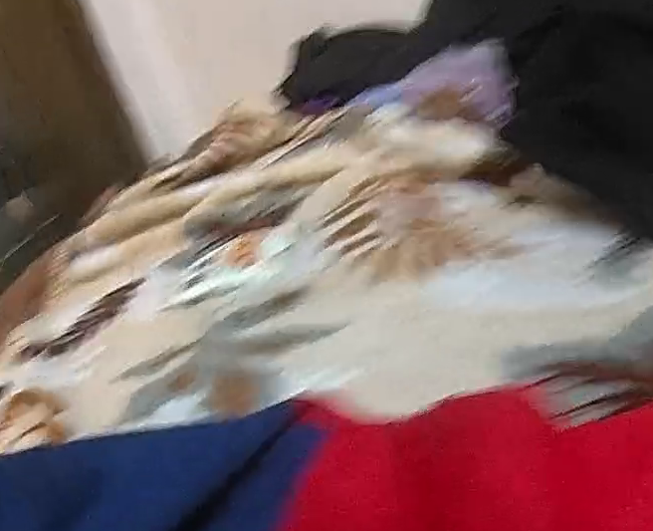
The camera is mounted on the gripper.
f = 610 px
Quick one: point [525, 91] or point [305, 32], which is farther out from the camera? Return JSON.
Answer:
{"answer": "point [305, 32]"}
How far off is point [247, 281] from whoever took this picture? (in inches) Return JSON.
Answer:
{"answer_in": 17.9}
Has point [414, 346] got more than 30 inches of space between it and the camera? Return JSON.
Answer:
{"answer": false}
From this vantage point, how far off is point [544, 478]? (in inches) Return JSON.
Answer:
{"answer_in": 7.8}
Point [607, 106] is how far from the camera? (in inches) Return JSON.
Answer:
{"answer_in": 16.3}
